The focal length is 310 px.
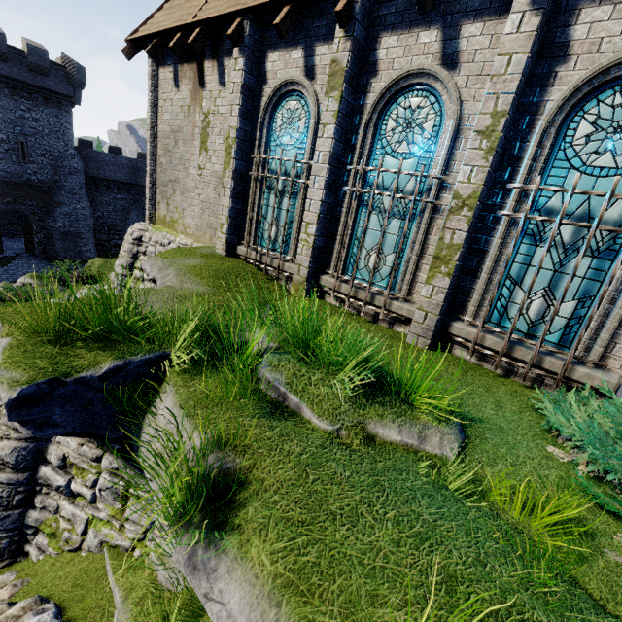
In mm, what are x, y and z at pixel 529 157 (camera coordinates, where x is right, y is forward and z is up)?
(3267, 4656, 2292)

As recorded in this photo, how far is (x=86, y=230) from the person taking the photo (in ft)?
103

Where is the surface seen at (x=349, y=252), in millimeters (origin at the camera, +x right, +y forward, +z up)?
(860, 6965, 1317)

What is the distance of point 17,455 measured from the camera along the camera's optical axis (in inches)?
171

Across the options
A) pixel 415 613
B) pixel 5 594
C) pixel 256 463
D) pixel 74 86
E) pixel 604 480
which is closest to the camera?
pixel 415 613

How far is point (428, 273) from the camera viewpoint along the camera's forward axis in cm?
549

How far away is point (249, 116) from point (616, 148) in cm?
736

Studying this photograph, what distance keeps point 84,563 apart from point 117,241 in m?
39.1

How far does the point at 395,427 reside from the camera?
348 centimetres

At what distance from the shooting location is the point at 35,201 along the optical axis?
93.0 ft

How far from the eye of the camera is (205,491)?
2.61 meters

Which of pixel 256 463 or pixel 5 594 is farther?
pixel 5 594

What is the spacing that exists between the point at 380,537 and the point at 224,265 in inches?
270

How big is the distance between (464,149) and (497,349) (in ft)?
11.2

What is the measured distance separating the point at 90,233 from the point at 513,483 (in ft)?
129

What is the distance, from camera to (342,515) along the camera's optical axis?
247cm

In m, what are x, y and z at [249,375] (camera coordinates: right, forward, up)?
(-0.73, 3.67, -0.76)

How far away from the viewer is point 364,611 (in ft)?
6.15

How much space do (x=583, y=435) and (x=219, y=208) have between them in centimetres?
938

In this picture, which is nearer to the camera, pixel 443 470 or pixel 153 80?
pixel 443 470

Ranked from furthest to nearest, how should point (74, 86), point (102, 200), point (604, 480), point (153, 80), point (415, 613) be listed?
1. point (102, 200)
2. point (74, 86)
3. point (153, 80)
4. point (604, 480)
5. point (415, 613)

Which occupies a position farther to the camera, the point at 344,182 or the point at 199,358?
the point at 344,182

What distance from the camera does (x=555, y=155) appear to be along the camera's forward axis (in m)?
4.62
